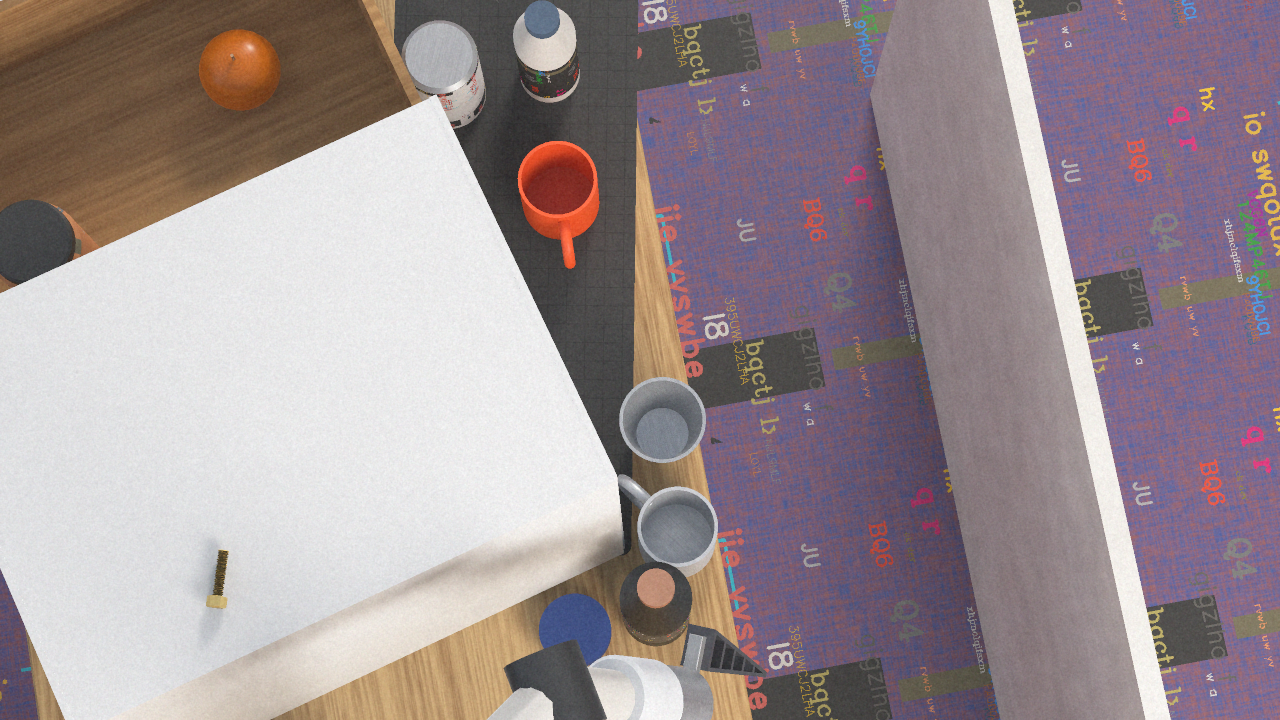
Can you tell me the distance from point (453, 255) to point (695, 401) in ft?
1.435

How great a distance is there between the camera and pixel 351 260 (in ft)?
6.103

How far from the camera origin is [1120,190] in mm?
3073

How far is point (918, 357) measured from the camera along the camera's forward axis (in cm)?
303.9

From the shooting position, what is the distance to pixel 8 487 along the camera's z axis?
183.3cm

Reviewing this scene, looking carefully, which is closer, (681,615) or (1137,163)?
(681,615)

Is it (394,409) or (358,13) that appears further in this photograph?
(358,13)

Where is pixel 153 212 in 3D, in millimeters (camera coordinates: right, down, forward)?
(-377, -114, 2024)

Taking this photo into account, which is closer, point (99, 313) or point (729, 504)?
point (99, 313)

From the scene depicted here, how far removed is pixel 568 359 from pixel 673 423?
110 millimetres

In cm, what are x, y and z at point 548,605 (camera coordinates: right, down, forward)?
(-7.9, 21.3, 226.2)

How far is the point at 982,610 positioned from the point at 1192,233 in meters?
0.518

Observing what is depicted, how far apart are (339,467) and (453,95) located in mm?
527

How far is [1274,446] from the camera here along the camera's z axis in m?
3.018

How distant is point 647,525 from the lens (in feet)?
7.529

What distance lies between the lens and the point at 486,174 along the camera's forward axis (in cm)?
235.6

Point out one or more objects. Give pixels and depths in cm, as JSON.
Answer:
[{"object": "mug", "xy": [673, 526], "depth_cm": 229.4}, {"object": "bottle", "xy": [546, 52], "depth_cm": 224.0}]

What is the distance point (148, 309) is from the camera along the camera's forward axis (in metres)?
1.855
